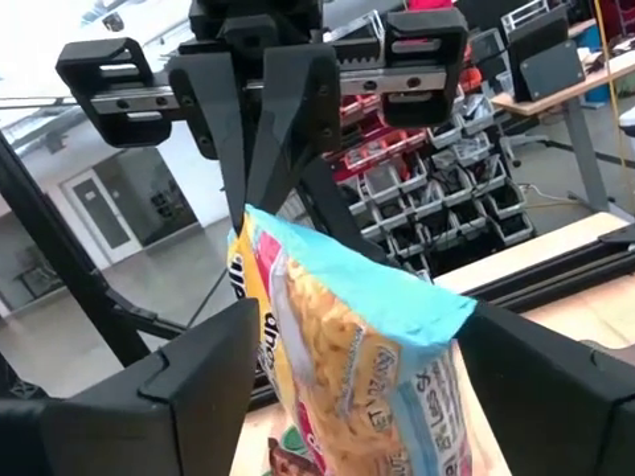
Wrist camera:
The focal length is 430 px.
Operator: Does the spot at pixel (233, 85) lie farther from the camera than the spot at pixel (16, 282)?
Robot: no
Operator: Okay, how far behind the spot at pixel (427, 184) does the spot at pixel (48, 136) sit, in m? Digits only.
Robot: 2.31
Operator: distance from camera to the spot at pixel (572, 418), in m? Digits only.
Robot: 0.06
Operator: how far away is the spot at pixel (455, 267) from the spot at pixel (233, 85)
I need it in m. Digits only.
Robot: 2.15
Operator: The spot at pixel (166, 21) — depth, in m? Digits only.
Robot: 4.28
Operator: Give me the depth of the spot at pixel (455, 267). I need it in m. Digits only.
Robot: 2.19
